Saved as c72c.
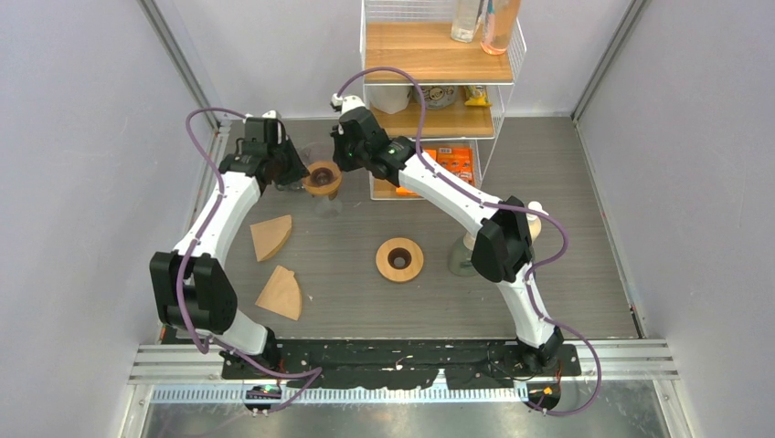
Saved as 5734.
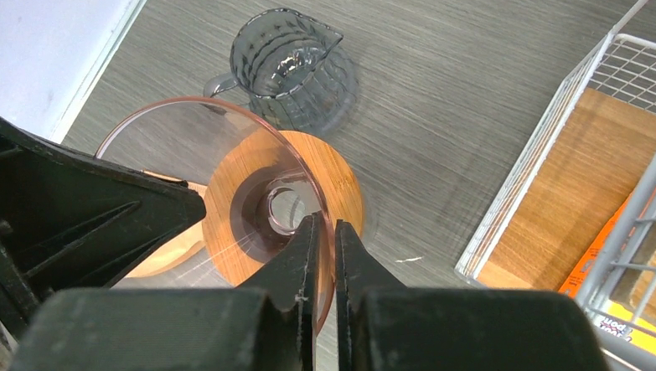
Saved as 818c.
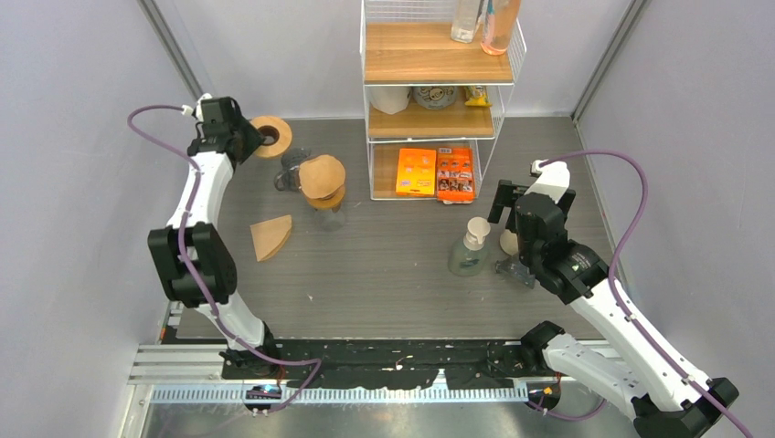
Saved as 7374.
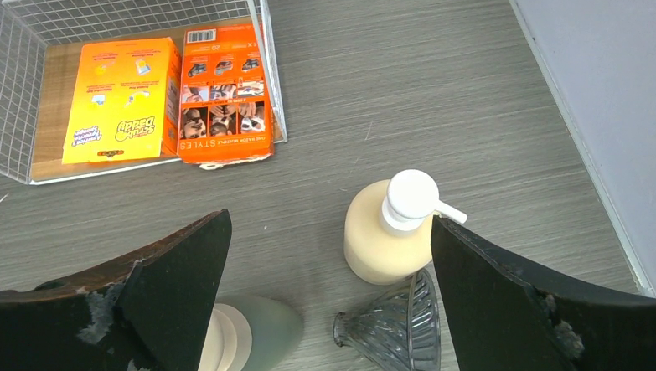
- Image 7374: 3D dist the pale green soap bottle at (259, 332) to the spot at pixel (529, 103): 0.410 m
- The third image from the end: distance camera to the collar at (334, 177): 0.200 m
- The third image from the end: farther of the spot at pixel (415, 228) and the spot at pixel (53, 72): the spot at pixel (53, 72)
